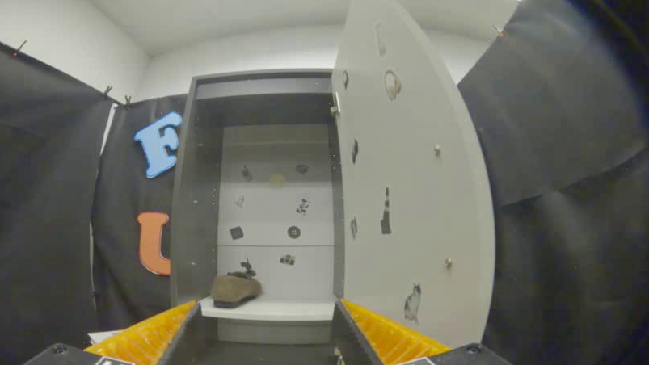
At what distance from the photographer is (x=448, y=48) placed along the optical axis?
1.824m

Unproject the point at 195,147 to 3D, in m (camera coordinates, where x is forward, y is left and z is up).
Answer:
(0.569, 0.297, 0.102)

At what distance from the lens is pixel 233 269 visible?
69.0 centimetres

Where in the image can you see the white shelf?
[289, 308]

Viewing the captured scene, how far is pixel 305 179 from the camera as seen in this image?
0.812 m

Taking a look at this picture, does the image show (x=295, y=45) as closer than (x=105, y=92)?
No

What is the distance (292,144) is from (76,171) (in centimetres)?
97.5

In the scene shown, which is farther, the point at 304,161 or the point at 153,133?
the point at 153,133

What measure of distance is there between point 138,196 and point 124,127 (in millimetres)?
485

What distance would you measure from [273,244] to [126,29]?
2217mm

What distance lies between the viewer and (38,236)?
541 mm

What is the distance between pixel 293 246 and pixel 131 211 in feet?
2.497

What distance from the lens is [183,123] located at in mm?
521

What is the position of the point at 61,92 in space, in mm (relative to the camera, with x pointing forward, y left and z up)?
(686, 1135, 547)

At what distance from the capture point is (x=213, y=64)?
173.1cm

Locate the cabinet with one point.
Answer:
(257, 216)

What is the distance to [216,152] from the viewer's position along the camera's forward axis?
2.430 feet

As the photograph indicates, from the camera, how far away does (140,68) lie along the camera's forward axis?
1587 millimetres

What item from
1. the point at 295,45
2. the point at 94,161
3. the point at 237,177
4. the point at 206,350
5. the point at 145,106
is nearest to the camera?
the point at 206,350
